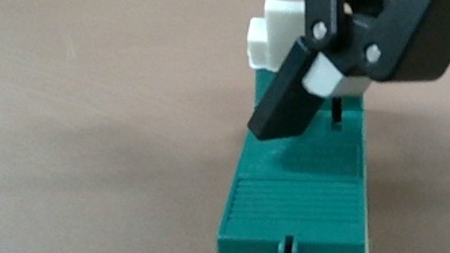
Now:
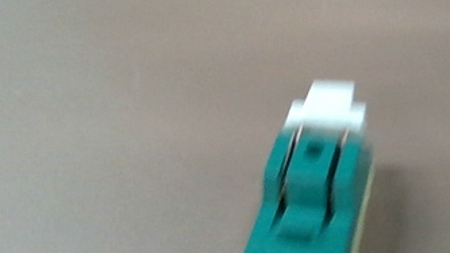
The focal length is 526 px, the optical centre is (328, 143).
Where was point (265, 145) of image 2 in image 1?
[233, 93]
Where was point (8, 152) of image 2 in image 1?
out of view
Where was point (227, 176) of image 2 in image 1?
[194, 121]
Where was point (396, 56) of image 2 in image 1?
hidden
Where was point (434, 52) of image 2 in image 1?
hidden
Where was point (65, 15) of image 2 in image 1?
out of view
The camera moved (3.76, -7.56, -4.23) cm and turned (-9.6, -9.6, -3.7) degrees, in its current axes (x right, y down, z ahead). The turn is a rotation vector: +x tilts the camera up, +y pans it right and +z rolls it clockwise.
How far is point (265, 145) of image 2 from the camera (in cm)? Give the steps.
In image 1: (233, 93)
Lens distortion: small
With the camera's turn undone = (233, 93) rotated by (9.6, 9.6, 3.7) degrees = (327, 0)
Parallax in y = 0 - 145 = -145 px
Pixels from centre = 0 - 143 = -143 px
Depth = (focal length * move down - pixels from centre * move ahead) / parallax = (526 * (-7.56) - (-143) * (-4.23)) / (-145) = (-3976.56 - 604.89) / (-145) = -4581.45 / (-145) = 31.6 cm
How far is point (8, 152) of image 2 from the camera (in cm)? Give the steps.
In image 1: out of view, so can't triangulate
Depth: about 32.7 cm
